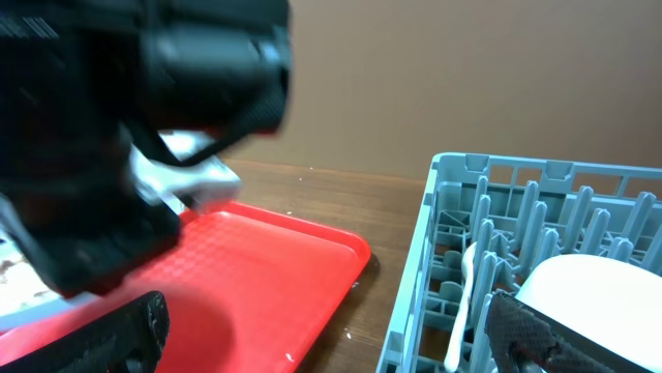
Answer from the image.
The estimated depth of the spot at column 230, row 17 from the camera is 13.7 centimeters.
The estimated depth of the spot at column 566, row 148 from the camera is 52.5 centimeters.
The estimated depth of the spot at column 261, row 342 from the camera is 31.0 centimeters.
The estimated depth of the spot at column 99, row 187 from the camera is 15.5 centimeters.
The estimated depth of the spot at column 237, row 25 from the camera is 13.9 centimeters.
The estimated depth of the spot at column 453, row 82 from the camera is 54.3 centimeters.
